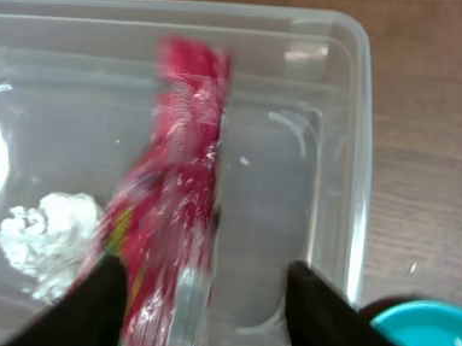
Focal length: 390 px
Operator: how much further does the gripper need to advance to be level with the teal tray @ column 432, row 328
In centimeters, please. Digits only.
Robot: 8.6
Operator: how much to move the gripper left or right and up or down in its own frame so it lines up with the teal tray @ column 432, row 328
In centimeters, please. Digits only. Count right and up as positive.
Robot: [13.3, -12.9]
